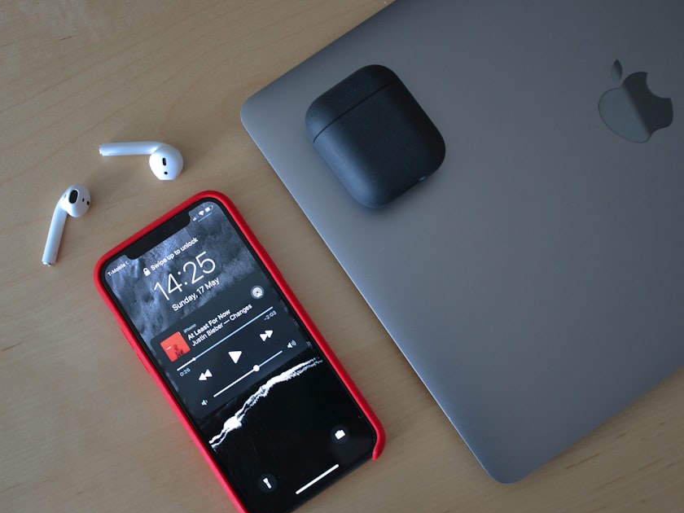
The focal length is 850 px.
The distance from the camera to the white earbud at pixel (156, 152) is 395 mm.
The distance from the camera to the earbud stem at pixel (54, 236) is 395 mm.
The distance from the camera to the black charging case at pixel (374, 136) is 369 mm.
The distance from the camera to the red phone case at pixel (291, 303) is 384 mm.
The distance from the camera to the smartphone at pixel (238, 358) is 384 mm.
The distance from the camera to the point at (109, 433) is 389 mm.
